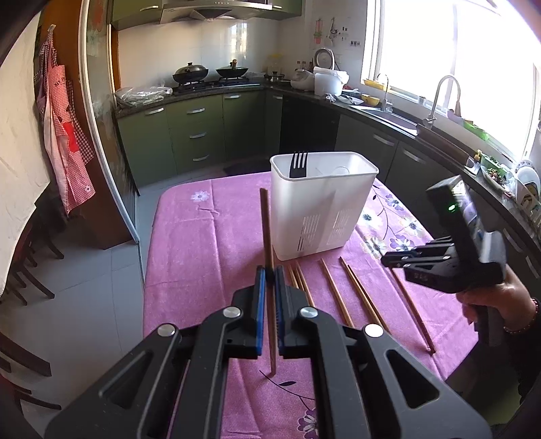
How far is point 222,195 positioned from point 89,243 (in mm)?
1508

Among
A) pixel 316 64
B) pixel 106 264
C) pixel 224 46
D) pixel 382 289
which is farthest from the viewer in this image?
pixel 224 46

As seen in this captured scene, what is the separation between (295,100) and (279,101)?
0.682ft

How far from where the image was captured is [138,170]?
148.7 cm

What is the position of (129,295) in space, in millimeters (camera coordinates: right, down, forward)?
(-804, 432, 952)

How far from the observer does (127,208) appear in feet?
3.933

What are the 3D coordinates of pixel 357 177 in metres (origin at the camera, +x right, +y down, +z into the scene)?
(0.113, -0.056, 0.242)

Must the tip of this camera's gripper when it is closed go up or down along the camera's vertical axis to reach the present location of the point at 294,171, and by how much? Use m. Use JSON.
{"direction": "up", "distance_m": 0.104}

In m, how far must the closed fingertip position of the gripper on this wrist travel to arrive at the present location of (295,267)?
0.203

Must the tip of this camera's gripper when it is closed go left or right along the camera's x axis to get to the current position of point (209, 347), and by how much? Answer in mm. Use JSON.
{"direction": "left", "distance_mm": 18}

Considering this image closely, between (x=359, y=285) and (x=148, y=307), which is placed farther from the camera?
(x=359, y=285)

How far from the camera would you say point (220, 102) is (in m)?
1.480

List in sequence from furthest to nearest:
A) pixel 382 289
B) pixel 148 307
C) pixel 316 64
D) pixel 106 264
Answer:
pixel 316 64 → pixel 106 264 → pixel 382 289 → pixel 148 307

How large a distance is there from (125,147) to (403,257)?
1815 millimetres

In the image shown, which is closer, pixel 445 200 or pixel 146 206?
pixel 445 200

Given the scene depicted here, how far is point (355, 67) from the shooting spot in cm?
126.3

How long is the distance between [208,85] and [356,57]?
4.289 ft

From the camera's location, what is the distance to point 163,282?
0.955ft

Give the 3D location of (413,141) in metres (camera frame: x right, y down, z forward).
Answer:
(0.648, -0.358, 0.709)

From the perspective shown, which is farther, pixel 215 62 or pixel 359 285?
pixel 215 62

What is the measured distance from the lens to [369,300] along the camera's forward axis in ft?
0.908

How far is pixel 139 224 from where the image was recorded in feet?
4.518

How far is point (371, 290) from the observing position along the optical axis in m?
0.291

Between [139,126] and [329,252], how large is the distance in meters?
1.632

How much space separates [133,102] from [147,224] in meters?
0.974

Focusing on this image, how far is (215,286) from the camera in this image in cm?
29.4

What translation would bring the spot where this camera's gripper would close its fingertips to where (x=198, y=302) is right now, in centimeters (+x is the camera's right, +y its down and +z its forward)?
(-10.0, 8.2, 14.3)
